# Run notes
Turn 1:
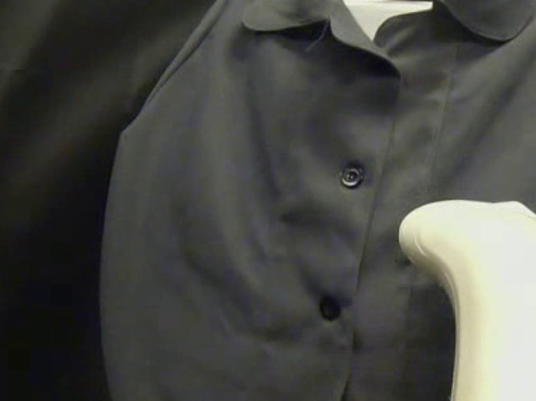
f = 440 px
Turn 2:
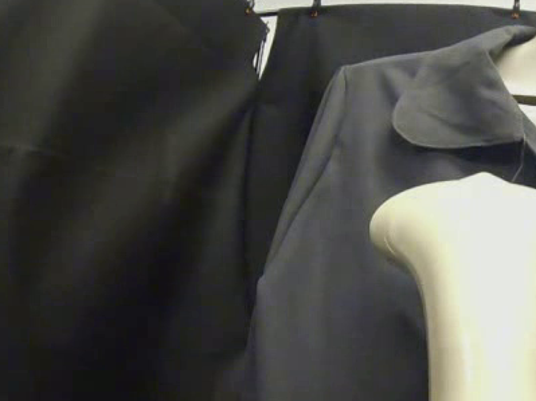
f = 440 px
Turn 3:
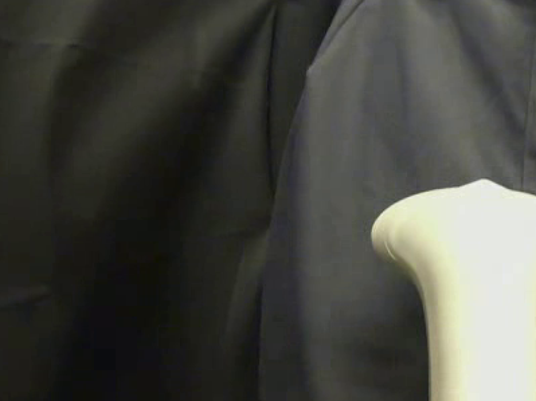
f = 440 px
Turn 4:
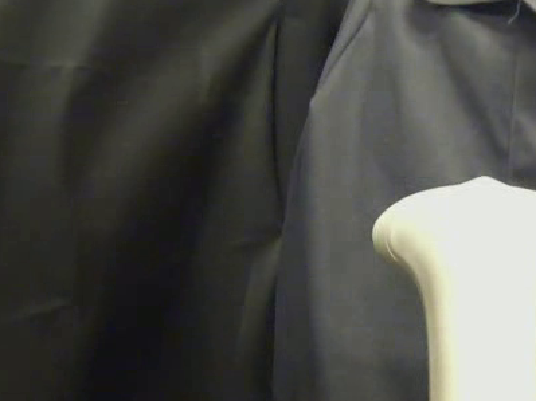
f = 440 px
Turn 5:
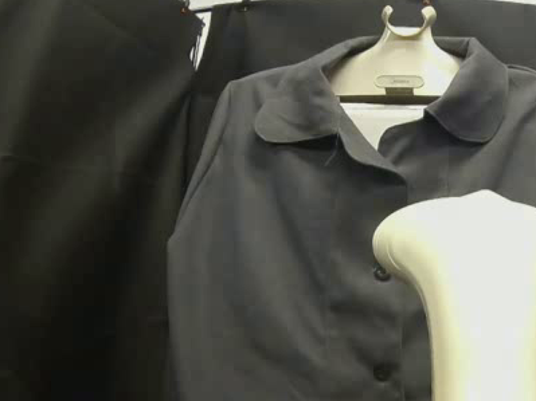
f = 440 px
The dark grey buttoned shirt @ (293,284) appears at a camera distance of forty centimetres.
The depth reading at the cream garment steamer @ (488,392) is ten centimetres.
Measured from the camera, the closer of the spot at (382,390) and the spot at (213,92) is the spot at (382,390).
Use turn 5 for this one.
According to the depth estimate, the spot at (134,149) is one hundred thirteen centimetres from the camera.
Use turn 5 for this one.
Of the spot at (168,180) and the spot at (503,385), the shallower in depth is the spot at (503,385).
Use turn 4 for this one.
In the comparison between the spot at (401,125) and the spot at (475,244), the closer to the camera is the spot at (475,244).
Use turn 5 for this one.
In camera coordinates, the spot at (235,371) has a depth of thirty-nine centimetres.
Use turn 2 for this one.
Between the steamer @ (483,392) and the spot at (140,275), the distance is eighty centimetres.
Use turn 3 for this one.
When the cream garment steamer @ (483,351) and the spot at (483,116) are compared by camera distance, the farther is the spot at (483,116).
